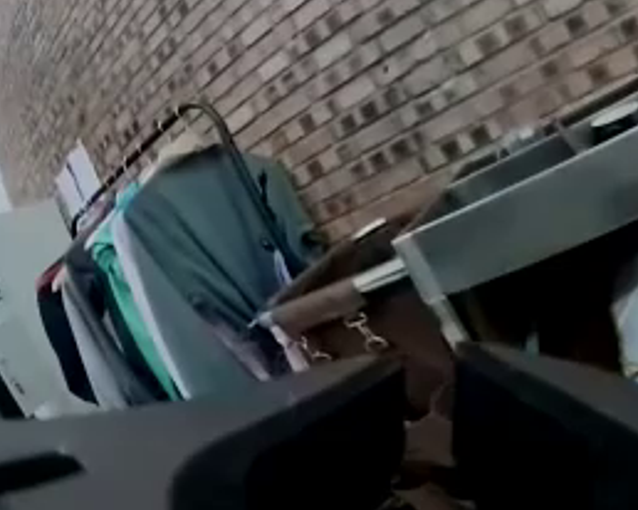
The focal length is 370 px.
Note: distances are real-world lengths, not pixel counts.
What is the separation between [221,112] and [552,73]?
36.09 inches

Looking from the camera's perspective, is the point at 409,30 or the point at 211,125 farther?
the point at 211,125

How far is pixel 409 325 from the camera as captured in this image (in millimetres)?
441

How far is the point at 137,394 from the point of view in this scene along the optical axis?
101.7cm

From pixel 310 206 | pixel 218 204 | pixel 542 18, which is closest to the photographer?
pixel 542 18

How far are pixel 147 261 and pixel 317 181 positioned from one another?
0.461 meters

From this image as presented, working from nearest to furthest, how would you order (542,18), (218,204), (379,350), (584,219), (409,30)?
(584,219) < (379,350) < (542,18) < (409,30) < (218,204)

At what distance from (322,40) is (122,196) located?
645mm

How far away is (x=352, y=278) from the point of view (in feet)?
1.444

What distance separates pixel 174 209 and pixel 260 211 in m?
0.184

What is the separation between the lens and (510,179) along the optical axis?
1.546 ft

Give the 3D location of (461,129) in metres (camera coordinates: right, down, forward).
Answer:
(0.307, -0.271, 0.746)

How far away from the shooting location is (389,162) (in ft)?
2.851

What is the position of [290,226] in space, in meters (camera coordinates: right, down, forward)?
(-0.074, -0.072, 0.999)

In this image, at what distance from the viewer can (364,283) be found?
1.408ft

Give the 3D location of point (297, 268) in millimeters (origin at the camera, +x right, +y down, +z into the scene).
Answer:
(-47, 30, 865)

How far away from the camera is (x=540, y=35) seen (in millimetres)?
572

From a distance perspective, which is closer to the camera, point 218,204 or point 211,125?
point 218,204

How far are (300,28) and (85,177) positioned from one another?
134.9 cm

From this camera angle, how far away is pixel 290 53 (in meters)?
0.890

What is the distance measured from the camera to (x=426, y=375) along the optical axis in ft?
1.522

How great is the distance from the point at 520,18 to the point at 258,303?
841 millimetres

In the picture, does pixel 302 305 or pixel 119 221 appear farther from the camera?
pixel 119 221
